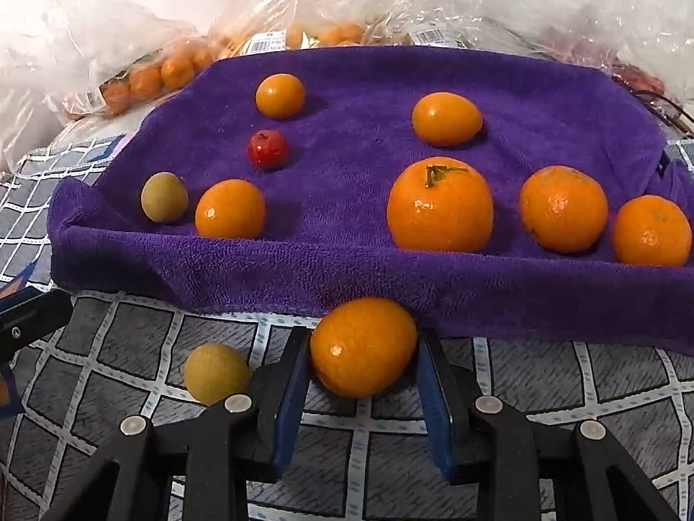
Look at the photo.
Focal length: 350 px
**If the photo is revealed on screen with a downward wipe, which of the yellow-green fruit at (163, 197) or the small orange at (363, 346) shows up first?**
The yellow-green fruit

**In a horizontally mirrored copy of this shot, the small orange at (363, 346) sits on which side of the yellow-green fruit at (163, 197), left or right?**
Left

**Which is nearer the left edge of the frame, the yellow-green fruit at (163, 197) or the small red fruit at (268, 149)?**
The yellow-green fruit

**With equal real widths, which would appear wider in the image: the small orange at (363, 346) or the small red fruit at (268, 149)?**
The small orange

